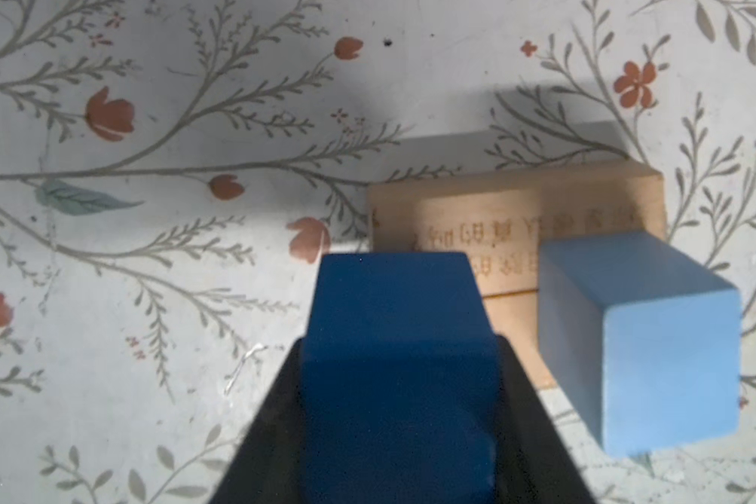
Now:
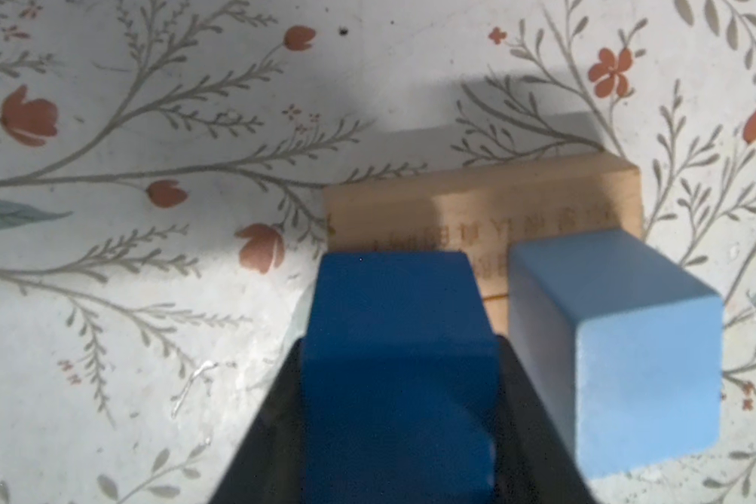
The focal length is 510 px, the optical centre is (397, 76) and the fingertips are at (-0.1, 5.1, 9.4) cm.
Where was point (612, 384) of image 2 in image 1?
[635, 367]
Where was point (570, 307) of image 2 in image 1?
[598, 296]
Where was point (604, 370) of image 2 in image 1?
[628, 354]
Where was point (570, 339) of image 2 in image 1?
[598, 324]
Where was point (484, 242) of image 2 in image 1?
[515, 239]
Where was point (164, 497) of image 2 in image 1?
[215, 470]
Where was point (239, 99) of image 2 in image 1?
[293, 102]
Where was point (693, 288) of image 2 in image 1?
[713, 282]
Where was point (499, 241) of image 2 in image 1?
[530, 239]
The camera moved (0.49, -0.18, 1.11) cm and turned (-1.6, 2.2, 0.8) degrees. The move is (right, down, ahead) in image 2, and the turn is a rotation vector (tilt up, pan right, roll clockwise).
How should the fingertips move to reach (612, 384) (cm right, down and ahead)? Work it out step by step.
In image 1: (635, 367)
Lens distortion: small
With the camera's turn undone = (635, 367) rotated by (1.6, -2.2, -0.8) degrees = (612, 341)
Disparity in y = 341 - 384 = -43 px
Pixels from centre = 341 - 76 = 265 px
Depth = (focal length * move down - pixels from centre * move ahead) / disparity = (510 * (-0.18) - 265 * 1.11) / (-43) = (-91.8 - 294.15) / (-43) = -385.95 / (-43) = 9.0 cm
Right of the camera ≈ 3.8 cm
Down from the camera ≈ 5.1 cm
From the fingertips = (right, down, depth) - fingertips = (3.8, 5.1, 9.0) - (-0.1, 5.1, 9.4) = (3.9, 0.0, -0.4) cm
Would closing now pinch that exact spot? maybe
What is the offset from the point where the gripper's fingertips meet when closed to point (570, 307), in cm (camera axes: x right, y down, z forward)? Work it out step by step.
In image 1: (598, 296)
Lens distortion: small
With the camera's turn undone = (598, 296) rotated by (1.6, -2.2, -0.8) degrees = (576, 274)
Disparity in y = 274 - 307 = -33 px
Pixels from centre = 274 - 76 = 198 px
Depth = (focal length * move down - pixels from centre * move ahead) / disparity = (510 * (-0.18) - 198 * 1.11) / (-33) = (-91.8 - 219.78) / (-33) = -311.58 / (-33) = 9.4 cm
Right of the camera ≈ 3.2 cm
Down from the camera ≈ 4.0 cm
From the fingertips = (right, down, depth) - fingertips = (3.2, 4.0, 9.4) - (-0.1, 5.1, 9.4) = (3.3, -1.1, 0.0) cm
Would closing now pinch that exact spot? maybe
